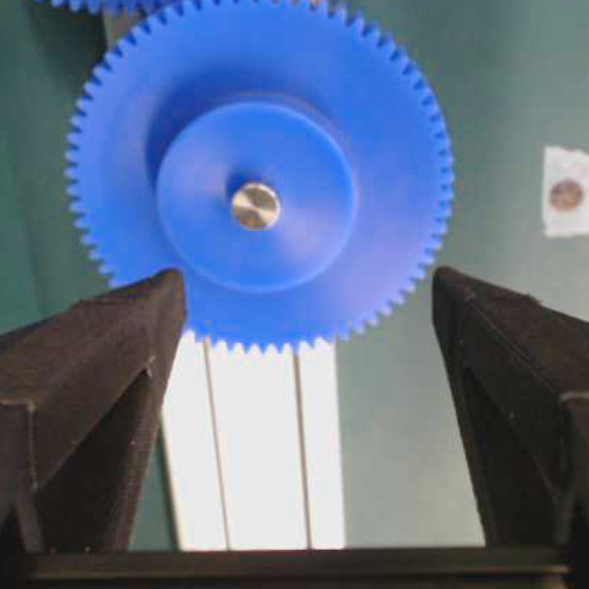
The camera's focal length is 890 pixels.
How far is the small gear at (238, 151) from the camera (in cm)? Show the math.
Physical size ≈ 9.5 cm
Endpoints: (98, 67), (428, 265)
Size in the image = √((428 - 98)² + (265 - 67)²) = 385 px
Depth = focal length · physical size / size in the image = 890 · 9.5 / 385 = 22.0 cm
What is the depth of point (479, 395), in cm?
13.7
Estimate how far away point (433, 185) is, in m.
0.219
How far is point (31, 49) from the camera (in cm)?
28.9
